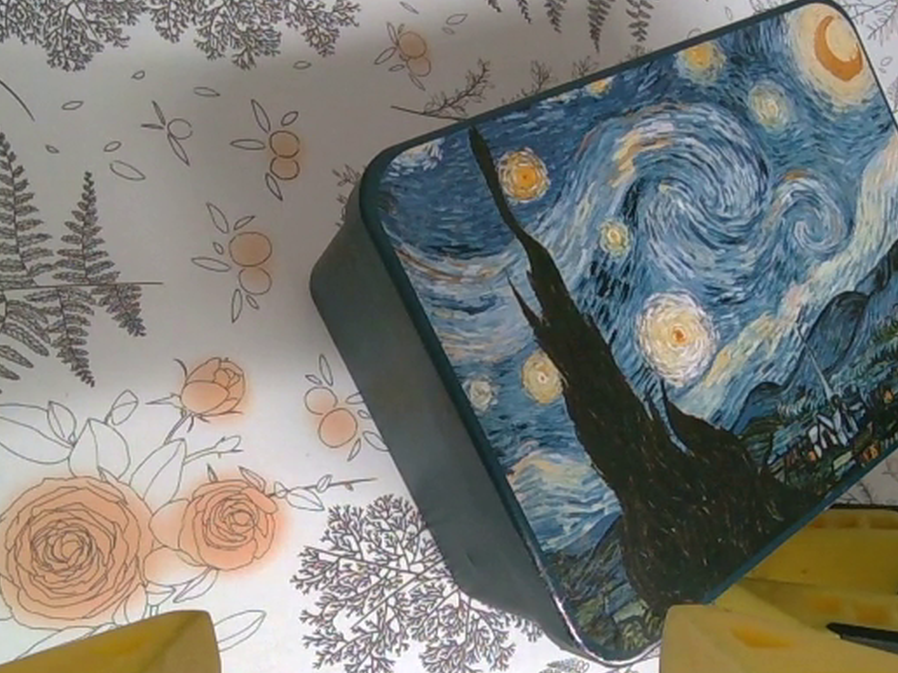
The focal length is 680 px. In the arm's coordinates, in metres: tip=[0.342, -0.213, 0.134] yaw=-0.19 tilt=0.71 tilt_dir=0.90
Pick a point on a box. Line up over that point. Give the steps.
Box: at (686, 304)
Spot straight below the gripper: (295, 566)
Error right in the picture ~ 0.083 m
Error up in the picture ~ 0.067 m
Picture right, in the arm's axes = (cos(yaw), sin(yaw)) = (cos(-0.19), sin(-0.19)) = (0.982, -0.189)
Picture up, in the arm's axes = (-sin(yaw), cos(yaw)) = (0.189, 0.982)
Move = error right * picture right + error up * picture up = 0.083 * (0.982, -0.189) + 0.067 * (0.189, 0.982) = (0.094, 0.050) m
New position = tip + move = (0.342, -0.213) + (0.094, 0.050) = (0.436, -0.163) m
Length of the move = sqrt(0.094**2 + 0.050**2) = 0.106 m
Lined up to begin with (within 0.02 m)? 0.106 >= 0.02, so no
